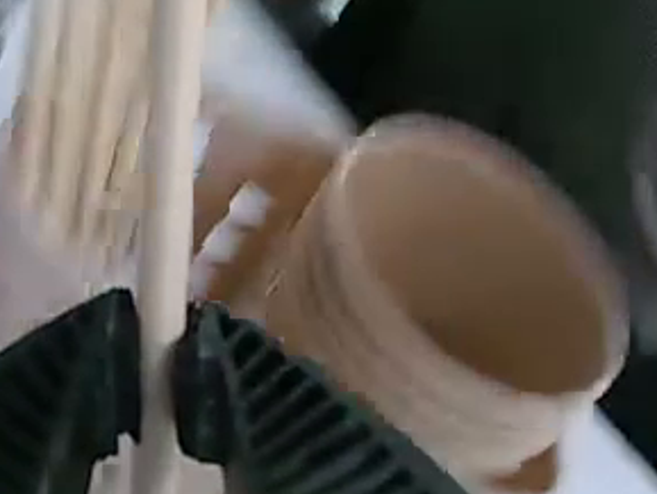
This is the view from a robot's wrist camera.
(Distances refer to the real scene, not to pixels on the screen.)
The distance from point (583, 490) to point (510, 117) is 27 cm.
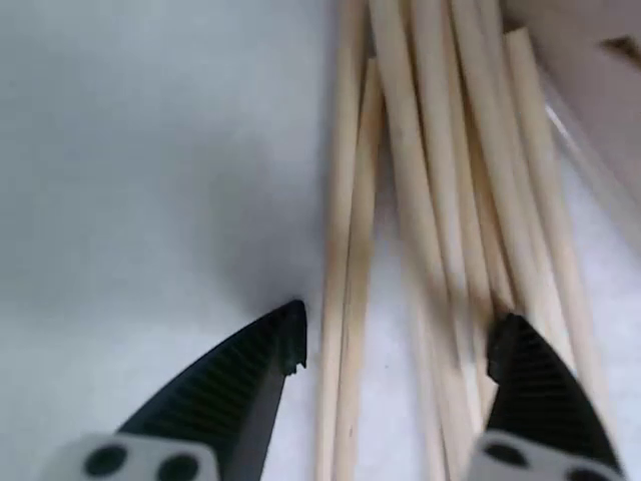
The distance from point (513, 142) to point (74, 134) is 13 cm.
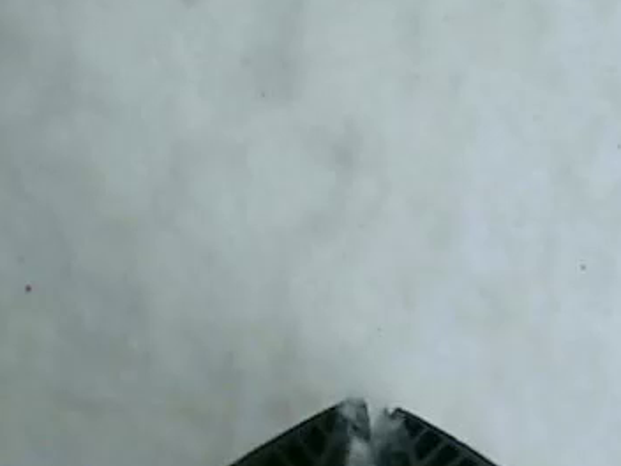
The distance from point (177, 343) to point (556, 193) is 9 cm.
